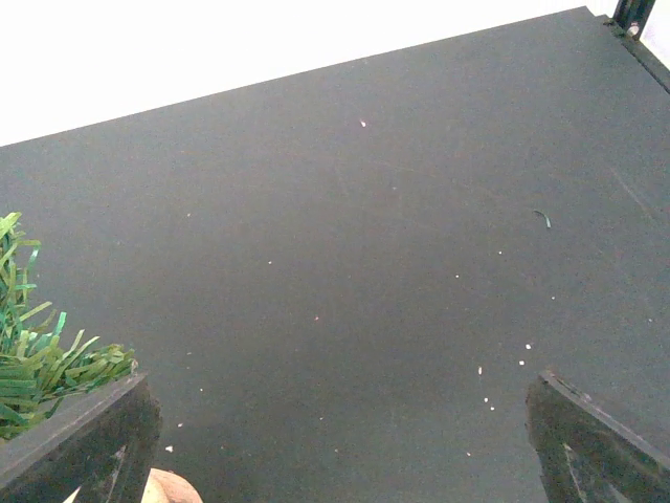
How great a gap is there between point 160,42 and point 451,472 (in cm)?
57.3

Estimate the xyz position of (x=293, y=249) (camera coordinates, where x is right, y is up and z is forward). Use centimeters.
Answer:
(-3.6, 0.3, 39.8)

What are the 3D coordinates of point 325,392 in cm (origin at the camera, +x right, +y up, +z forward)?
(-0.4, -10.7, 31.5)

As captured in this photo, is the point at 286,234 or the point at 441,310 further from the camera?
the point at 286,234

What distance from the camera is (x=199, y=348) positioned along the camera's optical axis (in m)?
0.359

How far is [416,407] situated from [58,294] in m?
0.384

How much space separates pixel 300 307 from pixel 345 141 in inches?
8.28

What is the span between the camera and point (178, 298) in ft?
1.295

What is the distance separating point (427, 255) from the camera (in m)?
0.364

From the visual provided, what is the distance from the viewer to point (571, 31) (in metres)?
0.496

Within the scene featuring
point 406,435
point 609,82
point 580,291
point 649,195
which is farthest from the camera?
point 609,82

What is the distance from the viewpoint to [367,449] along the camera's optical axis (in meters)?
0.286

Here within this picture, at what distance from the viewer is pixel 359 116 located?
49.0 centimetres

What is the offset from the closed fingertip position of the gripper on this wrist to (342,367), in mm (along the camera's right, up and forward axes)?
(7, -57, 228)

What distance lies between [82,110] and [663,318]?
0.727 m

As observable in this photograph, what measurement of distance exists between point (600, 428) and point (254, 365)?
300mm

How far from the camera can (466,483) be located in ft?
0.861

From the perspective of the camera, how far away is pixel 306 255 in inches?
15.42

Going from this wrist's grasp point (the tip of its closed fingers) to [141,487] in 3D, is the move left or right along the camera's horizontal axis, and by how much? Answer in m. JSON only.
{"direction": "left", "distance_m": 0.043}

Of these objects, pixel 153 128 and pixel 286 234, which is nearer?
pixel 286 234

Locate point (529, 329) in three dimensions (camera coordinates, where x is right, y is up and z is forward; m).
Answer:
(0.150, -0.058, 0.309)

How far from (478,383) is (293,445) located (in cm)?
14.2

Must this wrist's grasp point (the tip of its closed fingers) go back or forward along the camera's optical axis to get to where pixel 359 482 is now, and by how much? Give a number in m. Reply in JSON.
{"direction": "forward", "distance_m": 0.180}

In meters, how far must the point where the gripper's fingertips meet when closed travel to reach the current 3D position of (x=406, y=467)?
0.217

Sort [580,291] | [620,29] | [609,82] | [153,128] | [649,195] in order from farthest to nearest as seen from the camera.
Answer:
[153,128]
[620,29]
[609,82]
[649,195]
[580,291]

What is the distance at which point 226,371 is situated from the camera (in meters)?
0.342

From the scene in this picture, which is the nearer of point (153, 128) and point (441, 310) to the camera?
point (441, 310)
